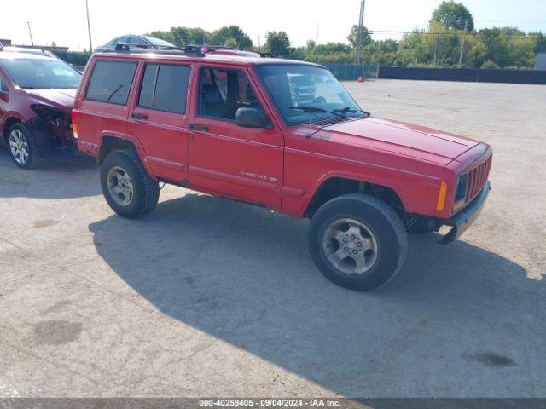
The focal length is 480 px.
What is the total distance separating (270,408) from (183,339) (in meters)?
0.95

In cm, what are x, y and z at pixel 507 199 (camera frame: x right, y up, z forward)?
(353, 7, 717)

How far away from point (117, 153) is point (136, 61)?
44.1 inches

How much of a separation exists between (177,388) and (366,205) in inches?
83.7

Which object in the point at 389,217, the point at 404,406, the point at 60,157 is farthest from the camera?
the point at 60,157

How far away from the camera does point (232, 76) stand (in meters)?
4.88

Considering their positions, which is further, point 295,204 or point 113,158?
point 113,158

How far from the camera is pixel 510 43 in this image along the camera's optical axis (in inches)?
3098

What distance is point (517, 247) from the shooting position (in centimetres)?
545

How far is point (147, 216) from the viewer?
20.1 feet

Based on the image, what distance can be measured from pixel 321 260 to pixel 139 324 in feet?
5.63

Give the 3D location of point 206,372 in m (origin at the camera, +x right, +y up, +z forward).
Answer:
(-0.44, -1.13, 3.20)

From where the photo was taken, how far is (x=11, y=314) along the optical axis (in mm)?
3830

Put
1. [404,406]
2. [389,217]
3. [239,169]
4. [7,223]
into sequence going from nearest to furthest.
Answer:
[404,406], [389,217], [239,169], [7,223]

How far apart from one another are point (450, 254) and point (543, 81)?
145 ft

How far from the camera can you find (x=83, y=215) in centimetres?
617

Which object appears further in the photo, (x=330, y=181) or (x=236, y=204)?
(x=236, y=204)

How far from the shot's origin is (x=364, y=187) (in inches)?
176

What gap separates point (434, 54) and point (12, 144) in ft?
264

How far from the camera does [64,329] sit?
3639 millimetres

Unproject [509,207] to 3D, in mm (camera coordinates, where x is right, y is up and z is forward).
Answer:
(3396, -43, 6828)

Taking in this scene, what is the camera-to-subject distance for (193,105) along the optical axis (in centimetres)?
505

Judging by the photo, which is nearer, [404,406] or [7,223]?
[404,406]
